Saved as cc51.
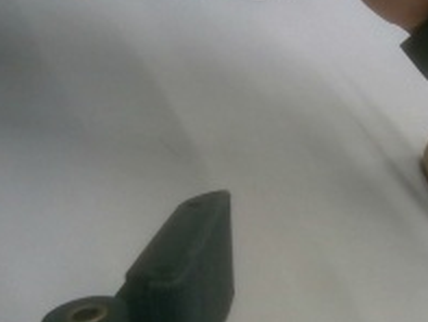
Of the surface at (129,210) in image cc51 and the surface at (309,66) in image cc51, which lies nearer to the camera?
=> Should be the surface at (129,210) in image cc51.
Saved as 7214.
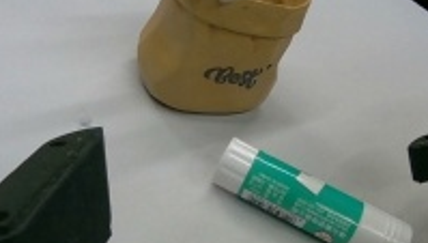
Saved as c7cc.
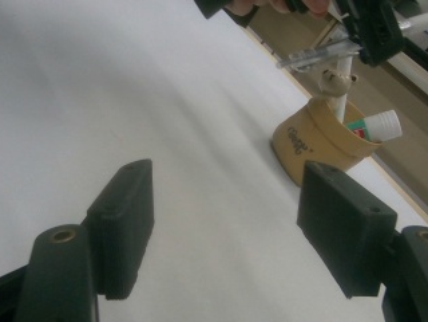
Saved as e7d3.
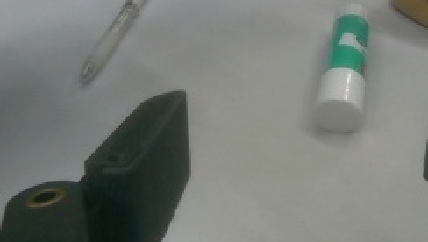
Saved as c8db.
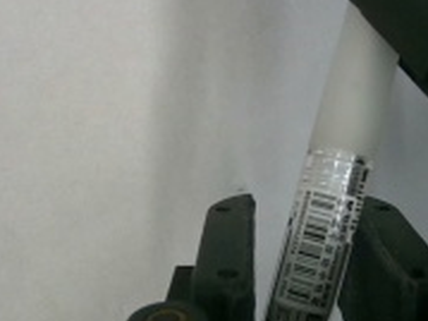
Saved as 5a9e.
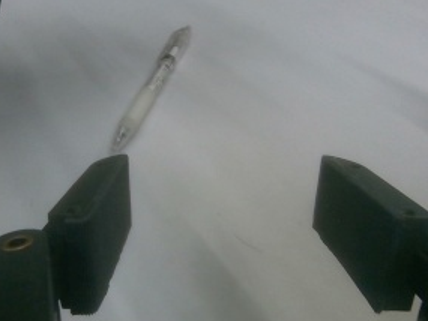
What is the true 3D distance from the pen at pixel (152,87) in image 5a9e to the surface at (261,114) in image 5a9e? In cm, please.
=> Roughly 8 cm in a straight line.
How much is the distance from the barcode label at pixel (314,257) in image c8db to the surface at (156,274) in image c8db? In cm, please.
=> Looks like 7 cm.
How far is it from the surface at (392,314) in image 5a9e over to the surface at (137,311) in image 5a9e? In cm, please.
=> I get 11 cm.
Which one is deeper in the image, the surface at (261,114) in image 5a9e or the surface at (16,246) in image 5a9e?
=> My answer is the surface at (261,114) in image 5a9e.
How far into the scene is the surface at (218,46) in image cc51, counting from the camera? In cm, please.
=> Approximately 31 cm.
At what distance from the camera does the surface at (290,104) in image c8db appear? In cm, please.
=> 15 cm, roughly.
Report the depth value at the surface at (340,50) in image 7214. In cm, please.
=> Roughly 40 cm from the viewpoint.
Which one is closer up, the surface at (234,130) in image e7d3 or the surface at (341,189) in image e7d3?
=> The surface at (341,189) in image e7d3 is the nearer one.
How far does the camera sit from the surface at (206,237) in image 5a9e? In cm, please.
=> 16 cm.
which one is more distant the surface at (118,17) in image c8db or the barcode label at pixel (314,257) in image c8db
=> It would be the surface at (118,17) in image c8db.
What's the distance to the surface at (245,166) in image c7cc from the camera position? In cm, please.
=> The surface at (245,166) in image c7cc sits about 28 cm away.
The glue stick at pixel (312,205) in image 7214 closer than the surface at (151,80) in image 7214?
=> Yes
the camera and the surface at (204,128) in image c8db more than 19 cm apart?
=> No
